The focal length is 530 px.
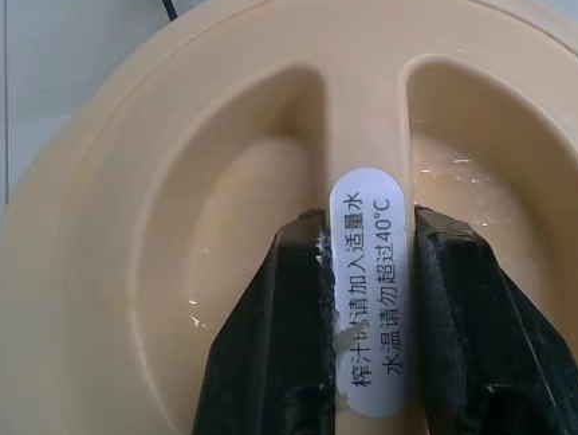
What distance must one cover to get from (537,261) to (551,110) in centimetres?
3.1

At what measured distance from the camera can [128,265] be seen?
9.9cm

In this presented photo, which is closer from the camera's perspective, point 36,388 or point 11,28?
point 36,388

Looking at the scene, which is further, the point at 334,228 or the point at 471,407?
the point at 334,228

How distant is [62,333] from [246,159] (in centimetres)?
4.9

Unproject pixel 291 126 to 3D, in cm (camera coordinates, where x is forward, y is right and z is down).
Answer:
(11.4, 0.1, -2.0)

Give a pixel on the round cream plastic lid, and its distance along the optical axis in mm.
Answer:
(398, 129), 97 mm

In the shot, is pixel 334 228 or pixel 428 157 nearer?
pixel 334 228

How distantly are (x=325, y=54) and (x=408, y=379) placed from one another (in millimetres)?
62

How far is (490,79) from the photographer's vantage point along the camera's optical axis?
102 mm

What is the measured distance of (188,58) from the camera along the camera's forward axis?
4.29 inches

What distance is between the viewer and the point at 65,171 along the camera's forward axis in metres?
0.106

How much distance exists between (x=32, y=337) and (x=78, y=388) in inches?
0.50

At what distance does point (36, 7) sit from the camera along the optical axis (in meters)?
0.342

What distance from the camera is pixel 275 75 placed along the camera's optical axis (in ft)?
0.344

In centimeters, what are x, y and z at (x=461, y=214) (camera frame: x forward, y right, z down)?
(11.1, 3.7, -0.1)

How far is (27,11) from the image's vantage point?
1.123ft

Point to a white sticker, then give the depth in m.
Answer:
[368, 283], 0.086 m

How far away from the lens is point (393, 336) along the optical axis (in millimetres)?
85
